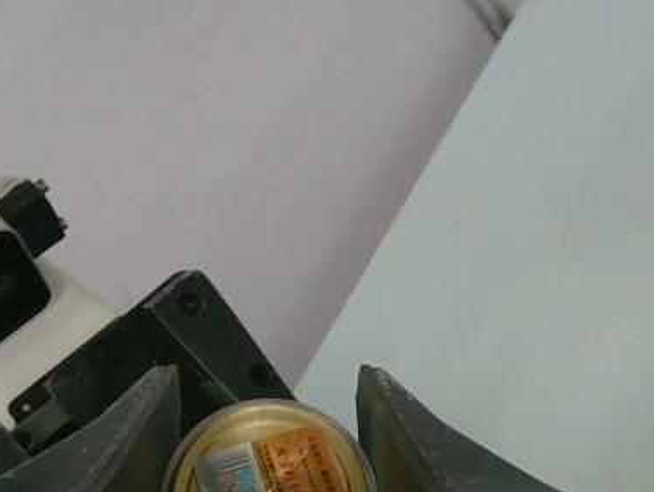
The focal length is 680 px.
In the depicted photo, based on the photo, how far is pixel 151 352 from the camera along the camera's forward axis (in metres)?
0.224

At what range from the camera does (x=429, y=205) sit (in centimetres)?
84.0

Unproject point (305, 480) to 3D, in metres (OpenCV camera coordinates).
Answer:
(-0.004, 0.045, 0.128)

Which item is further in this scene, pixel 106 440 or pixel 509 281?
pixel 509 281

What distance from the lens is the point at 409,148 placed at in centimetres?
94.8

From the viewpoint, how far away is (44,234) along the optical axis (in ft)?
0.723

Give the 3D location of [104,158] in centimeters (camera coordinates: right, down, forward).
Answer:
(-23.0, -9.0, 69.2)

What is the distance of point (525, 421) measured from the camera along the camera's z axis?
0.555 metres

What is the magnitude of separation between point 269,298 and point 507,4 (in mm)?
548

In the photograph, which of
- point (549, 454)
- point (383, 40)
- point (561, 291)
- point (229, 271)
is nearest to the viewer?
point (549, 454)

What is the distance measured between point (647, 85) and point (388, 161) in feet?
1.060

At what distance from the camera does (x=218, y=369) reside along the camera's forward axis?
217mm

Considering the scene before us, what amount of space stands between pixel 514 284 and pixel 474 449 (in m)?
0.589

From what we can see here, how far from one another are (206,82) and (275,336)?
30.7 centimetres

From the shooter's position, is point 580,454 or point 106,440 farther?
point 580,454

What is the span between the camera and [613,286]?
0.585 metres

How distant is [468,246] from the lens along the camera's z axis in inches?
29.25

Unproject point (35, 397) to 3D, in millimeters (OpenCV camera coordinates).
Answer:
(-97, 50, 215)

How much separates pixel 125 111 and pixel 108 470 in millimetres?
668

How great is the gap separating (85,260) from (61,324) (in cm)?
48.2

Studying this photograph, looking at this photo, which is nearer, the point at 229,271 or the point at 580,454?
the point at 580,454

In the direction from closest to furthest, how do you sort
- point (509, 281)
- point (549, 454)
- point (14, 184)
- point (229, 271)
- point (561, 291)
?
point (14, 184)
point (549, 454)
point (561, 291)
point (509, 281)
point (229, 271)

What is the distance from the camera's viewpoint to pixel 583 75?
0.794 m
